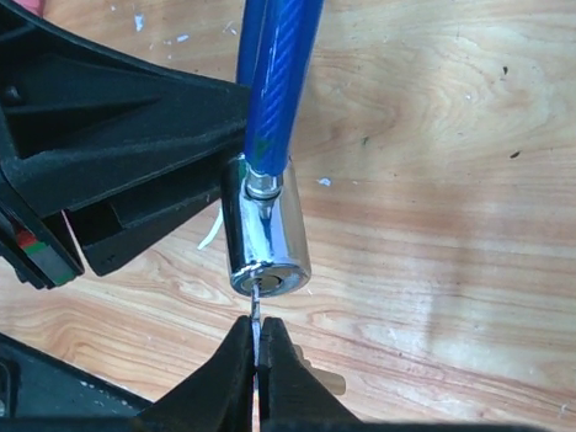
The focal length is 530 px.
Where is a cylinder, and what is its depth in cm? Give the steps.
Pixel: (268, 261)
Opposite edges: (226, 229), (303, 221)
Span in pixels = sqrt((303 - 226)^2 + (229 - 221)^2) = 77 px
Real span: about 2.3 cm
Distance from the camera = focal length * real span / span in pixels = 530 * 2.3 / 77 = 15.8 cm
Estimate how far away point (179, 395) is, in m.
0.090
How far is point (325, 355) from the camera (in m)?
0.244
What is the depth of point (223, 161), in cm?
17.2
